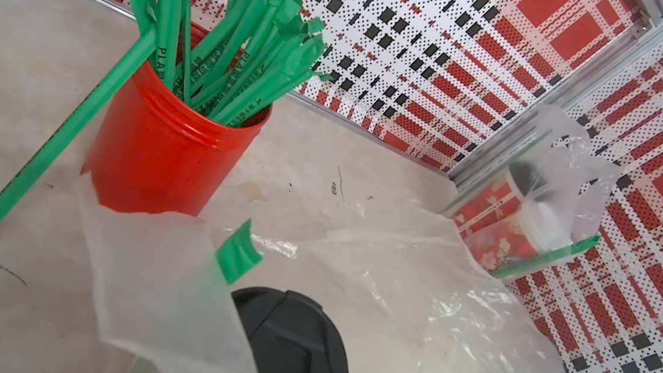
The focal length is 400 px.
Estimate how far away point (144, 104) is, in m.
0.271
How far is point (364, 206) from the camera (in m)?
0.620
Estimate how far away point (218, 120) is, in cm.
29.0
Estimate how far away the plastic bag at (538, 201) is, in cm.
57.6
